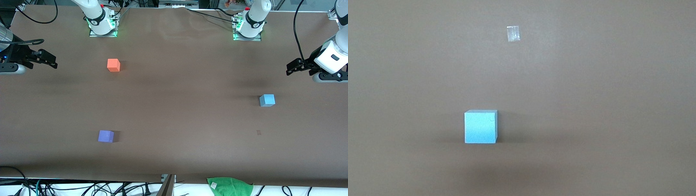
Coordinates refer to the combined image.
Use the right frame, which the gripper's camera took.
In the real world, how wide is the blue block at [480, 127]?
About 63 mm, judging by the image.
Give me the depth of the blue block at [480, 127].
It's roughly 482 mm from the lens.
